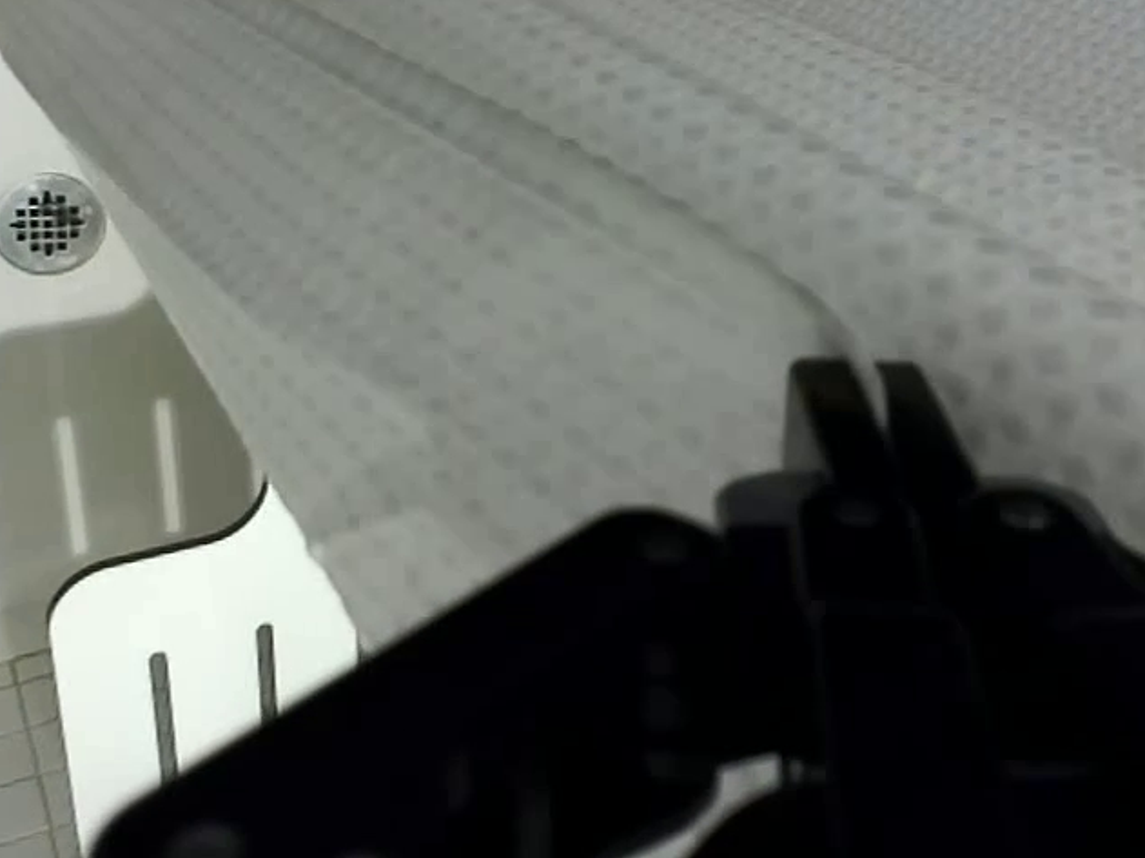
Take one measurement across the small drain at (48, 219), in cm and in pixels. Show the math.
Actual span ≈ 10.8 cm
Opposite edges: (48, 175), (48, 273)
Span in the image = 273 − 175 = 98 px
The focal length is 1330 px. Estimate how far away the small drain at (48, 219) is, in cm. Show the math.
Depth = focal length × actual span ÷ span in the image = 1330 × 10.8 ÷ 98 = 146.6 cm
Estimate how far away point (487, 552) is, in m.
0.193
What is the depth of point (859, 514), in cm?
12.5
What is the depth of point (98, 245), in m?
1.478
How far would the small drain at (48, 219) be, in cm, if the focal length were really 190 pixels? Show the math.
Depth = focal length × actual span ÷ span in the image = 190 × 10.8 ÷ 98 = 20.9 cm
